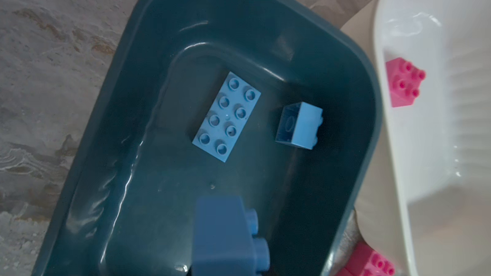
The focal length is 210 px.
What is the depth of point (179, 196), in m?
0.178
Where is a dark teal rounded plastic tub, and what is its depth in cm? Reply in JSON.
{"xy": [212, 22], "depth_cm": 14.9}
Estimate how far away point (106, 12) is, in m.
0.160
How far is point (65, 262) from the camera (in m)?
0.122
